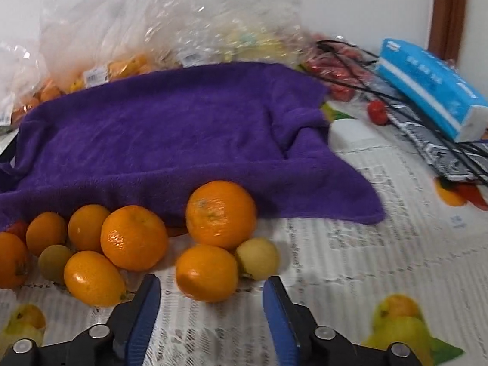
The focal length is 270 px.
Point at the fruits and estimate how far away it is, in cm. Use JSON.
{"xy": [133, 238], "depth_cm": 14.4}
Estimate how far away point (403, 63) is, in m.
0.22
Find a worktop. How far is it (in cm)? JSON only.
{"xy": [356, 266], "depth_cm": 14.4}
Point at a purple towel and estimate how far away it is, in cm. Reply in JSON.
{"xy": [163, 141], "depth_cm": 24.4}
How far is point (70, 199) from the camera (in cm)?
17.4
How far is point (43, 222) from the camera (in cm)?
16.7
